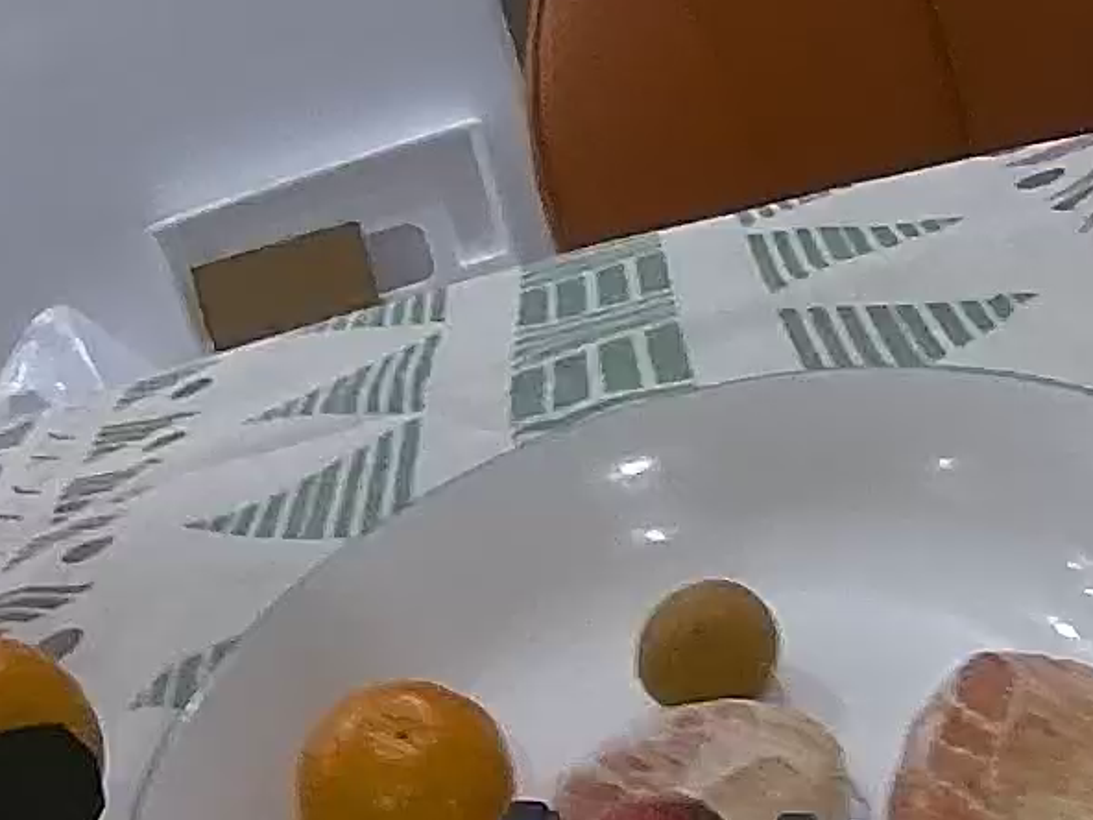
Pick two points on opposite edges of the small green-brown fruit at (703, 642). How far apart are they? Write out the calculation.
Physical span ≈ 2.7 cm
Endpoints: (637, 642), (780, 642)
Apparent span = 780 - 637 = 143 px
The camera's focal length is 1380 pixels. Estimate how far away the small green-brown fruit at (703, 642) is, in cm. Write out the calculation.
Depth = focal length × physical span / apparent span = 1380 × 2.7 / 143 = 26.1 cm
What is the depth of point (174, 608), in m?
0.355
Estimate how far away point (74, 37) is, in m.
1.597
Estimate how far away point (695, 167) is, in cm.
69.2
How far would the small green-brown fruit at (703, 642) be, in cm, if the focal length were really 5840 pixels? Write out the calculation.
Depth = focal length × physical span / apparent span = 5840 × 2.7 / 143 = 110.3 cm
